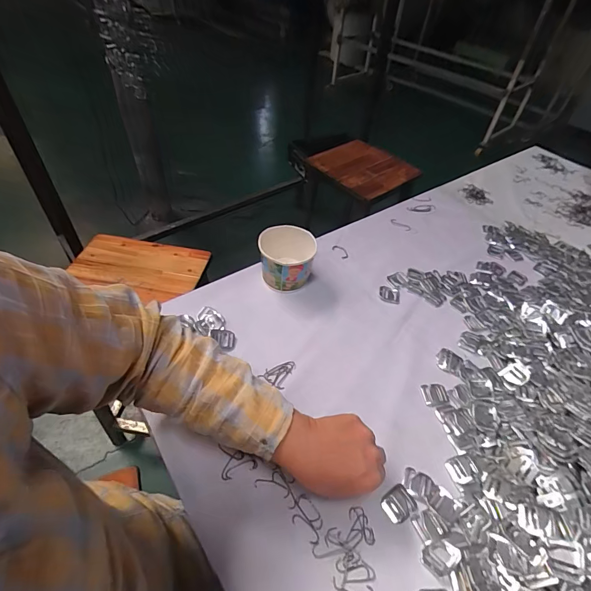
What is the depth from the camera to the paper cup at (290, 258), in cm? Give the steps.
Opposite edges: (287, 225), (287, 291)
True size across the line of sight ~ 11.1 cm
Size in pixels = 291 - 225 = 66 px
Focal length ~ 360 px
Depth = focal length * true size / size in pixels = 360 * 11.1 / 66 = 60.5 cm
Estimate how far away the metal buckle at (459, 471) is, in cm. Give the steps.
Opposite edges: (455, 455), (470, 484)
True size across the line of sight ~ 3.8 cm
Size in pixels = sqrt((470 - 455)**2 + (484 - 455)**2) = 33 px
Depth = focal length * true size / size in pixels = 360 * 3.8 / 33 = 41.5 cm
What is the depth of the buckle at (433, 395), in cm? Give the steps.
Opposite edges: (422, 395), (448, 395)
True size across the line of sight ~ 3.6 cm
Size in pixels = 448 - 422 = 26 px
Depth = focal length * true size / size in pixels = 360 * 3.6 / 26 = 49.8 cm
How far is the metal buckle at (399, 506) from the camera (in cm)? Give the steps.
Opposite edges: (387, 491), (409, 518)
True size across the line of sight ~ 3.8 cm
Size in pixels = sqrt((409 - 387)**2 + (518 - 491)**2) = 35 px
Depth = focal length * true size / size in pixels = 360 * 3.8 / 35 = 39.1 cm
